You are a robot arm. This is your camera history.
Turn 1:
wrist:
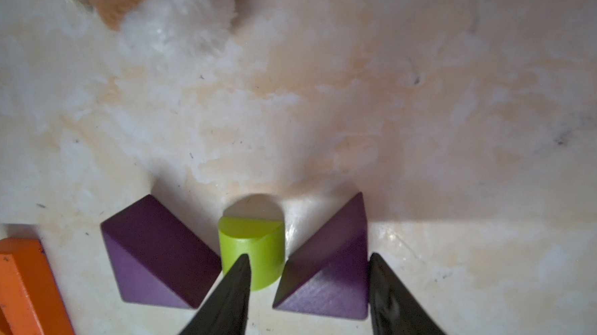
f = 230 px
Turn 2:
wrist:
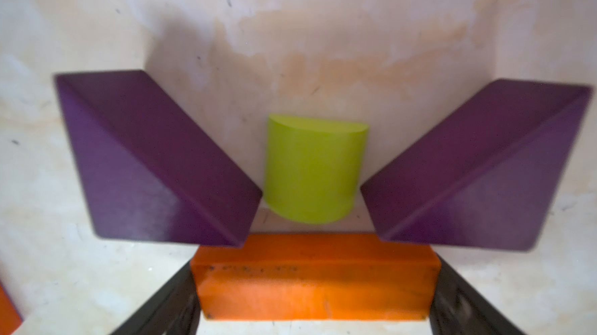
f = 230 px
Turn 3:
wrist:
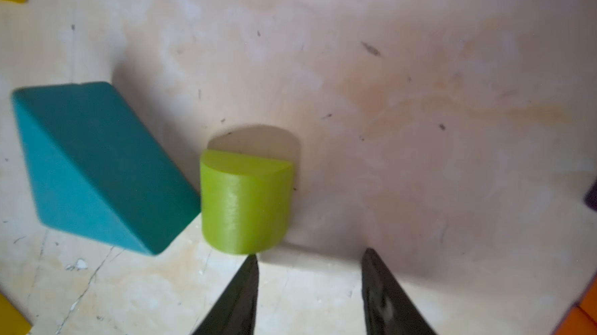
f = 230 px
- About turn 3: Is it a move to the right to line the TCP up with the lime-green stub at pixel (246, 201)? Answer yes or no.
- No.
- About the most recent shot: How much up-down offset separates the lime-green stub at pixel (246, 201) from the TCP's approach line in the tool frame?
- Up 4 cm.
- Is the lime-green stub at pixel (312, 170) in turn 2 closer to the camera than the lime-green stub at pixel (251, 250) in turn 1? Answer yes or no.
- Yes.
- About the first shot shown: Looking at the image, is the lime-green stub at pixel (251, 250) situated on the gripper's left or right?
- Left.
